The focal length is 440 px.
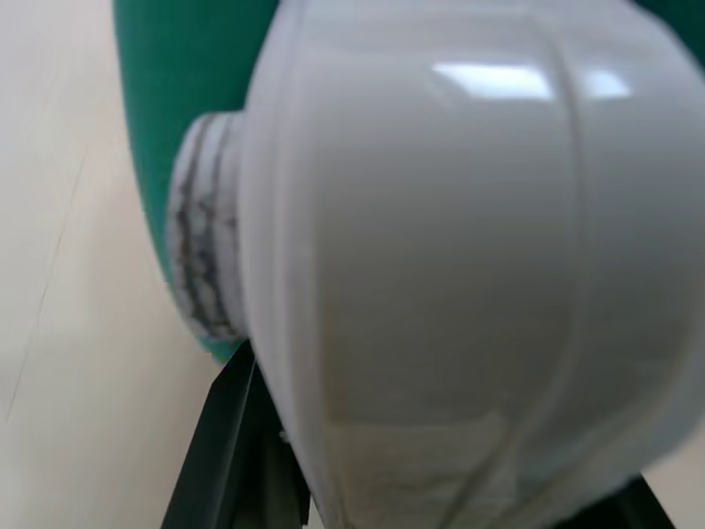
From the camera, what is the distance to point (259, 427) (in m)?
0.060

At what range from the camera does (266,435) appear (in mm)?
61

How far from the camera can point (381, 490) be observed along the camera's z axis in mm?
62

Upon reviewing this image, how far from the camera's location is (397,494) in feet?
0.203

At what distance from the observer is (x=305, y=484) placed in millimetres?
67

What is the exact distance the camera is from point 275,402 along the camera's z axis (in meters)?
0.064

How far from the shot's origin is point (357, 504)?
0.063 meters

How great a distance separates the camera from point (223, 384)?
6.6cm

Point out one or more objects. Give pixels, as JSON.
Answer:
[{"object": "white box", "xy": [463, 254]}]
